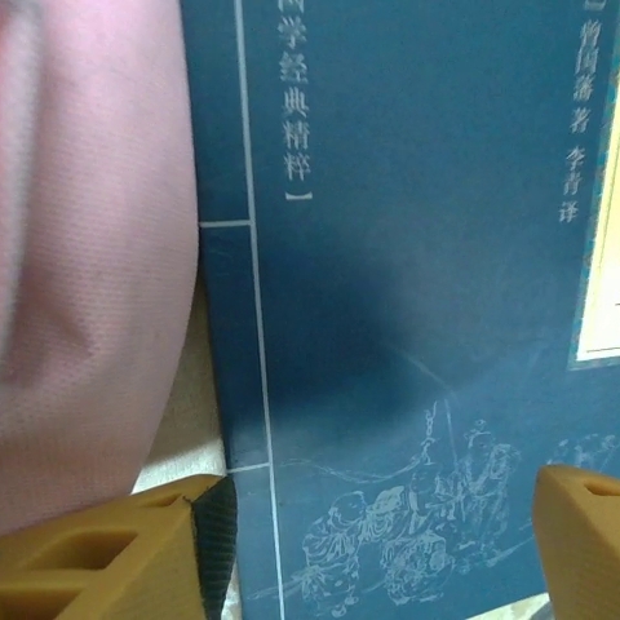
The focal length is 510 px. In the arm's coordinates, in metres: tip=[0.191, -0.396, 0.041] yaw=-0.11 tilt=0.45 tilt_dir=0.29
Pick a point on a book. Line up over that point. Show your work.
Book: pixel (416, 324)
Spot straight below the gripper: (339, 434)
Offset right in the image ≈ 0.018 m
Offset up in the image ≈ 0.024 m
Image right, in the arm's axes = (cos(yaw), sin(yaw)) = (cos(-0.11), sin(-0.11)) = (0.994, -0.110)
Image up, in the arm's axes = (-sin(yaw), cos(yaw)) = (0.110, 0.994)
Move = offset right · image right + offset up · image up = 0.018 · (0.994, -0.110) + 0.024 · (0.110, 0.994) = (0.021, 0.022) m
New position = tip + move = (0.191, -0.396) + (0.021, 0.022) = (0.212, -0.374) m
Length of the move = √(0.021² + 0.022²) = 0.030 m
Lined up before the move (within 0.02 m)? 0.030 ≥ 0.02, so no
